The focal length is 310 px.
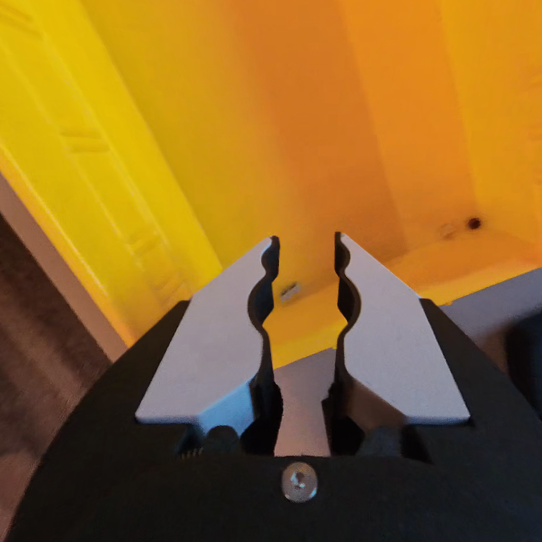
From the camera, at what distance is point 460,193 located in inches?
7.83

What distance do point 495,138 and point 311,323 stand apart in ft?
0.50

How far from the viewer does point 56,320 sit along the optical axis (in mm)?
1073

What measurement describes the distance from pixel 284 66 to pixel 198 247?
11.9cm

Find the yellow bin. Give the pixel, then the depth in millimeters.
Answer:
[299, 56], 177 millimeters

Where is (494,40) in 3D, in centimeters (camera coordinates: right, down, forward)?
(11.1, -11.5, 13.9)

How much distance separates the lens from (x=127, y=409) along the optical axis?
7.0cm

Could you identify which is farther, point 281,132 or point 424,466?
point 281,132

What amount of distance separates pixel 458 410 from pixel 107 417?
72 millimetres

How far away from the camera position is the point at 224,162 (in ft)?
0.65

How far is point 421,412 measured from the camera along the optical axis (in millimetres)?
61

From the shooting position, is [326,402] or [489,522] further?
[326,402]

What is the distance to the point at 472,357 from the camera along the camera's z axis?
7.0 cm

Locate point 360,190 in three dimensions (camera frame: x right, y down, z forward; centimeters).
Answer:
(6.1, -5.4, 20.1)

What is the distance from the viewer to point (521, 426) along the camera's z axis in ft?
0.18

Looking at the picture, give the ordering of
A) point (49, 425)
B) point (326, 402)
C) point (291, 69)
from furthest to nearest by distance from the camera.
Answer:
1. point (49, 425)
2. point (326, 402)
3. point (291, 69)

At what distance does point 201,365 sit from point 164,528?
1.29 inches

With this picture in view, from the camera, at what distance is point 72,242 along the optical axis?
0.385 feet
